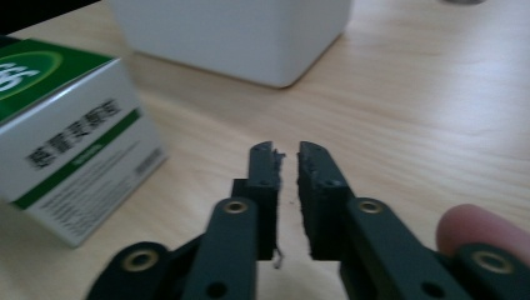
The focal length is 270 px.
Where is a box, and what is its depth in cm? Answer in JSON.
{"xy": [81, 151], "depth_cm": 13.4}
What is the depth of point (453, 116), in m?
0.192
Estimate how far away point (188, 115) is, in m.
0.221
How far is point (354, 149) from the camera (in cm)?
17.9
